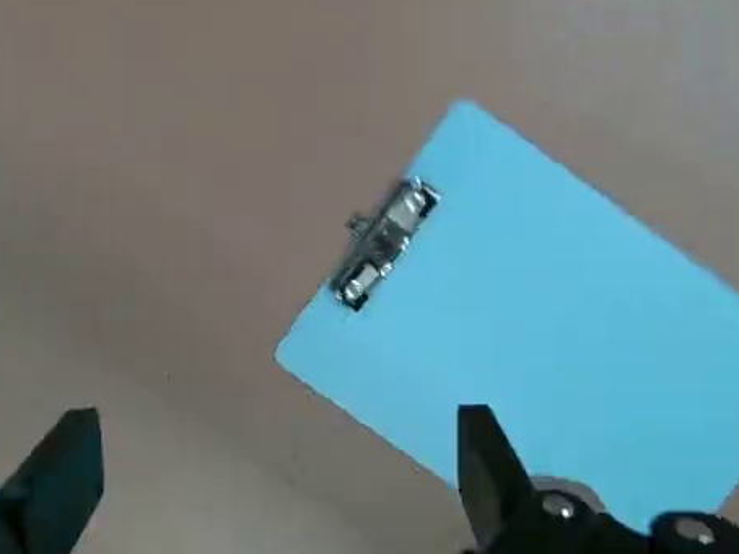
1. How far ahead, along the approach direction, is the clipboard near 640,383 from the gripper fingers? Tell me briefly.
Something like 9.7 inches.
2. Left or right: which way must the jaws travel to line up with the metal clip near 384,233? Tell me briefly.
My answer: right.
3. How far is the metal clip near 384,233 beyond where the jaws currently end, along the gripper axis? Tell me briefly.
The metal clip near 384,233: 10.2 inches.
